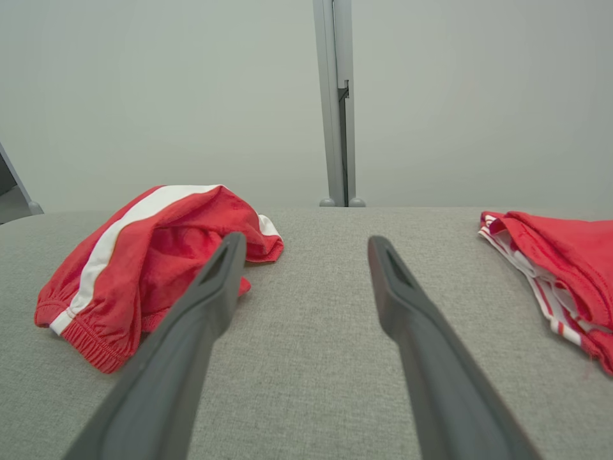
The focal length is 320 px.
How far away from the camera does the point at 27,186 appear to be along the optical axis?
3.312 ft

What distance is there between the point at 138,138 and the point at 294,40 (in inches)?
19.07

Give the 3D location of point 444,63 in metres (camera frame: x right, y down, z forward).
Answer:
(0.260, -0.314, 0.571)

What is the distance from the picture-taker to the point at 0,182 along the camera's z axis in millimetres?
1896

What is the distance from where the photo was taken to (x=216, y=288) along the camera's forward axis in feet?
0.265

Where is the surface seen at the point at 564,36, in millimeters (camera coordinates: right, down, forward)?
(446, -333, 506)

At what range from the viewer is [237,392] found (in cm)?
20.9

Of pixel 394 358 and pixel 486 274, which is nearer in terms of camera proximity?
pixel 394 358

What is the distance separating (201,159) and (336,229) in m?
0.541

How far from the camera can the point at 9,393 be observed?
9.05 inches

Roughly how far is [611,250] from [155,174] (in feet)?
3.026

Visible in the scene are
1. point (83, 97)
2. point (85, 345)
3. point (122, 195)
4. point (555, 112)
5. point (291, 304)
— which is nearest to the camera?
point (85, 345)

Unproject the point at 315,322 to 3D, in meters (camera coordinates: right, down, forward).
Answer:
(0.007, 0.075, 0.252)

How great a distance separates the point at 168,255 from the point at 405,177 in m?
0.582

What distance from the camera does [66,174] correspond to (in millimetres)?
940

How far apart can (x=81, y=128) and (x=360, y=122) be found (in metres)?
0.754

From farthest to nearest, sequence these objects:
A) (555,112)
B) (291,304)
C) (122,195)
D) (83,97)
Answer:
(122,195) > (83,97) > (555,112) > (291,304)

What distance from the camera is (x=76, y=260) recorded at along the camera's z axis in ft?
0.845

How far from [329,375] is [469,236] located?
9.31 inches

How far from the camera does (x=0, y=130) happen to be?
0.915 m

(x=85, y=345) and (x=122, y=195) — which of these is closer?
(x=85, y=345)

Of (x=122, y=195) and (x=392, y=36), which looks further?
(x=122, y=195)

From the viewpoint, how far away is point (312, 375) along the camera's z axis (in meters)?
0.214
